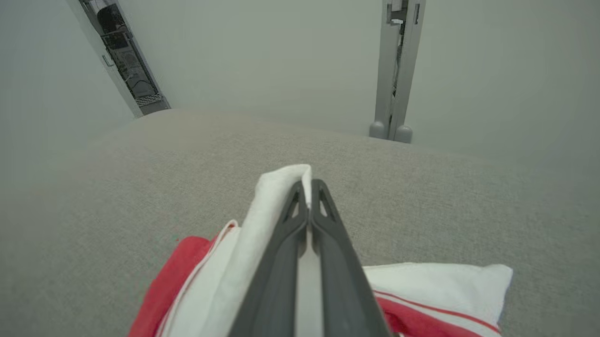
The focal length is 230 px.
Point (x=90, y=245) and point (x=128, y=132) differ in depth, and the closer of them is point (x=90, y=245).
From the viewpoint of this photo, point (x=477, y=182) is 257 millimeters away.
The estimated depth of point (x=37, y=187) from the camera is 364 millimeters.
